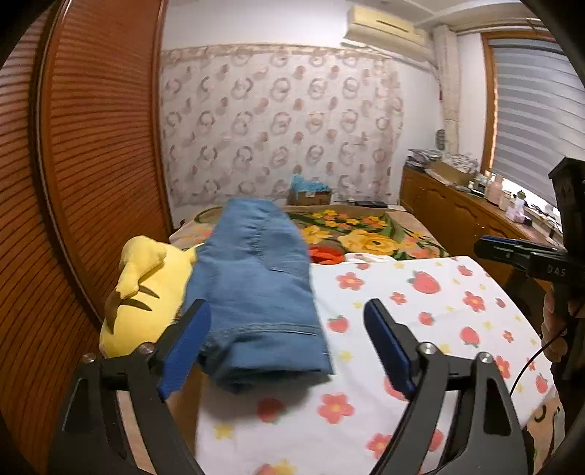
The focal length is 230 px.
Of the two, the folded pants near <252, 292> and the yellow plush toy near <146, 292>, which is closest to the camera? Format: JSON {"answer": "folded pants"}
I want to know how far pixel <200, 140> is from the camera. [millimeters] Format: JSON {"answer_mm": 1718}
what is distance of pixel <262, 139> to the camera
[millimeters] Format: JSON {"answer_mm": 1791}
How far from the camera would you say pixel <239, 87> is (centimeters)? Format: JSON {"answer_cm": 152.2}
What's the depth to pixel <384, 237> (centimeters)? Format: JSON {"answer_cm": 113.9}
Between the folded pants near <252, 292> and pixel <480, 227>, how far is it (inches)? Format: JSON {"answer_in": 65.8}
